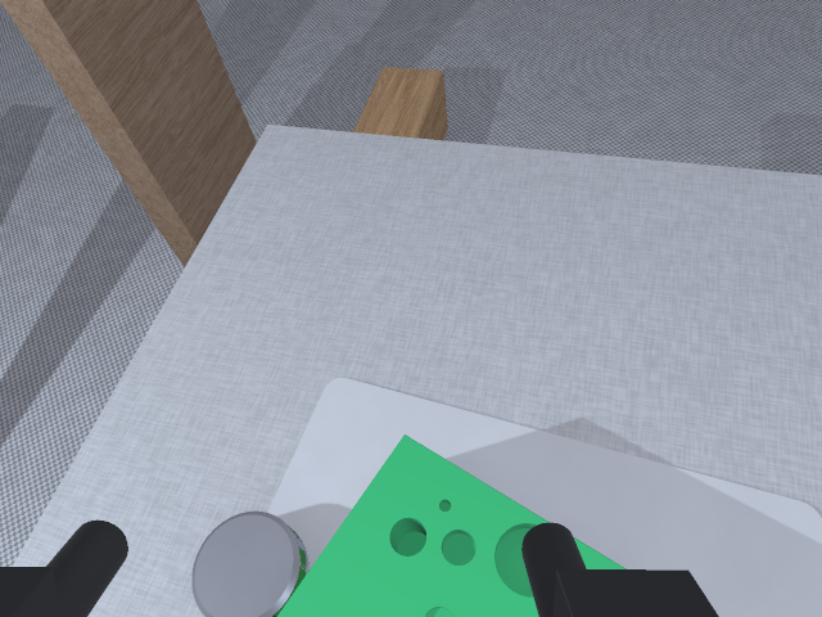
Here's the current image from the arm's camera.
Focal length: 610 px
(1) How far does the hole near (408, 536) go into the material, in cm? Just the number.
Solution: 4
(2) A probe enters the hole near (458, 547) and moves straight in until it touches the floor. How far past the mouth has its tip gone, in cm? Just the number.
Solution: 1
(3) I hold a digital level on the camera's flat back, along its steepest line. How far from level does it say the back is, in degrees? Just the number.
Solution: 35
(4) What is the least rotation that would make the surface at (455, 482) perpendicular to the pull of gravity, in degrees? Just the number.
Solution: 0
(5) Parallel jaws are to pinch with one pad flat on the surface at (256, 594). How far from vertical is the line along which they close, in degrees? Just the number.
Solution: 0
